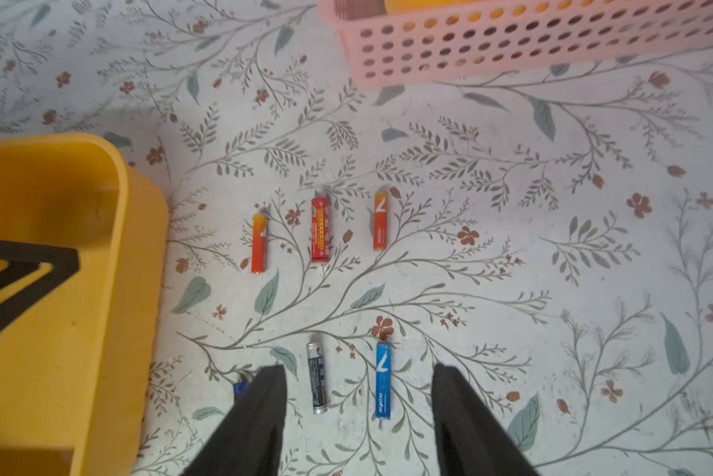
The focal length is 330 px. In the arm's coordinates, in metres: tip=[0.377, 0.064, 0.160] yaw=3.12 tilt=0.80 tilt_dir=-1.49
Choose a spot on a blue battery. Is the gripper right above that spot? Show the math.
Blue battery: at (383, 354)
Spot straight below the gripper: (381, 348)
Offset right in the picture ≈ 0.001 m
Offset up in the picture ≈ -0.003 m
Picture right, in the arm's axes = (cos(yaw), sin(yaw)) = (cos(3.12), sin(3.12)) = (-1.000, 0.022)
Picture up, in the arm's axes = (-sin(yaw), cos(yaw)) = (-0.022, -1.000)
Move = offset right * picture right + offset up * picture up = 0.001 * (-1.000, 0.022) + (-0.003) * (-0.022, -1.000) = (-0.001, 0.003) m
Goal = tip + move = (0.377, 0.064) + (-0.001, 0.003) = (0.376, 0.067) m
Length of the move = sqrt((-0.001)^2 + 0.003^2) = 0.003 m
Lined up (within 0.02 m)? 0.003 < 0.02, so yes
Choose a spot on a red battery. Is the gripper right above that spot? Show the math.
Red battery: at (320, 203)
Spot straight below the gripper: (381, 348)
Offset right in the picture ≈ -0.045 m
Offset up in the picture ≈ 0.098 m
Picture right, in the arm's axes = (cos(yaw), sin(yaw)) = (cos(3.12), sin(3.12)) = (-1.000, 0.022)
Picture up, in the arm's axes = (-sin(yaw), cos(yaw)) = (-0.022, -1.000)
Move = offset right * picture right + offset up * picture up = -0.045 * (-1.000, 0.022) + 0.098 * (-0.022, -1.000) = (0.043, -0.099) m
Goal = tip + move = (0.377, 0.064) + (0.043, -0.099) = (0.420, -0.035) m
Length of the move = sqrt(0.043^2 + (-0.099)^2) = 0.108 m
Lined up (within 0.02 m)? 0.108 >= 0.02, so no
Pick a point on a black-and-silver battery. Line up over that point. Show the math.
Black-and-silver battery: at (314, 349)
Spot straight below the gripper: (381, 348)
Offset right in the picture ≈ -0.047 m
Offset up in the picture ≈ -0.001 m
Picture right, in the arm's axes = (cos(yaw), sin(yaw)) = (cos(3.12), sin(3.12)) = (-1.000, 0.022)
Picture up, in the arm's axes = (-sin(yaw), cos(yaw)) = (-0.022, -1.000)
Move = offset right * picture right + offset up * picture up = -0.047 * (-1.000, 0.022) + (-0.001) * (-0.022, -1.000) = (0.047, 0.000) m
Goal = tip + move = (0.377, 0.064) + (0.047, 0.000) = (0.424, 0.064) m
Length of the move = sqrt(0.047^2 + 0.000^2) = 0.047 m
Lined up to begin with (within 0.02 m)? 0.047 >= 0.02, so no
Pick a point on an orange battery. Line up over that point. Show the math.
Orange battery: at (379, 195)
Spot straight below the gripper: (381, 348)
Offset right in the picture ≈ 0.001 m
Offset up in the picture ≈ 0.105 m
Picture right, in the arm's axes = (cos(yaw), sin(yaw)) = (cos(3.12), sin(3.12)) = (-1.000, 0.022)
Picture up, in the arm's axes = (-sin(yaw), cos(yaw)) = (-0.022, -1.000)
Move = offset right * picture right + offset up * picture up = 0.001 * (-1.000, 0.022) + 0.105 * (-0.022, -1.000) = (-0.003, -0.105) m
Goal = tip + move = (0.377, 0.064) + (-0.003, -0.105) = (0.374, -0.041) m
Length of the move = sqrt((-0.003)^2 + (-0.105)^2) = 0.105 m
Lined up to begin with (within 0.02 m)? 0.105 >= 0.02, so no
